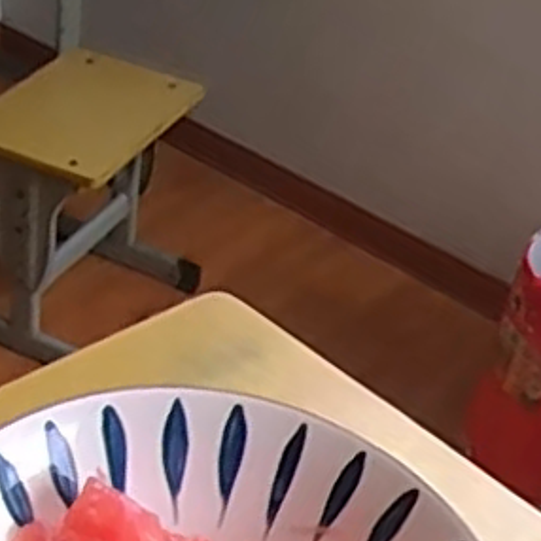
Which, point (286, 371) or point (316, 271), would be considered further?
point (316, 271)

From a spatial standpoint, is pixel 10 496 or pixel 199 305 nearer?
pixel 10 496

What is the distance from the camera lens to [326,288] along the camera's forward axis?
1.91 m

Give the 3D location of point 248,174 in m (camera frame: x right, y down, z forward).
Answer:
(-0.039, -0.164, 1.838)

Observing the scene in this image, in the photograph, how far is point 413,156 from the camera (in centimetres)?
191.6

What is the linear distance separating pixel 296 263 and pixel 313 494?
149.0 centimetres

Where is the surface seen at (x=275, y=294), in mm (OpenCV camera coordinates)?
(7, 43, 1905)

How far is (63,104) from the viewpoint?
1478mm

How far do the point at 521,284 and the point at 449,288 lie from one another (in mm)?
536

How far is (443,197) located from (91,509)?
1610 mm

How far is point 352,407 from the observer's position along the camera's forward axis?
521 millimetres

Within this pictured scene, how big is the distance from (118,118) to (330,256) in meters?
0.56

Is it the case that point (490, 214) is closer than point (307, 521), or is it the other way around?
point (307, 521)

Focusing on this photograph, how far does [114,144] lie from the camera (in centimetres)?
145.4

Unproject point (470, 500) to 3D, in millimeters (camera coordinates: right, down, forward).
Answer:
(88, 103, 482)

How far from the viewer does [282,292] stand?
190.4 cm

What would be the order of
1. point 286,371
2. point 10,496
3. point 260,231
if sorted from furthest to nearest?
point 260,231 > point 286,371 > point 10,496

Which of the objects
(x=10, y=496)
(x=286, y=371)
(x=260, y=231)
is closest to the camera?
(x=10, y=496)

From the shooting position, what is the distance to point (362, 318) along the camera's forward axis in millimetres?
1897

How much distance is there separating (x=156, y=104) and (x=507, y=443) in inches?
26.47

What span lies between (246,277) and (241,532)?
4.893ft

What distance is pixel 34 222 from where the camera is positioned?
144.7 cm

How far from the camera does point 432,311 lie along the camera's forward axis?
6.139ft
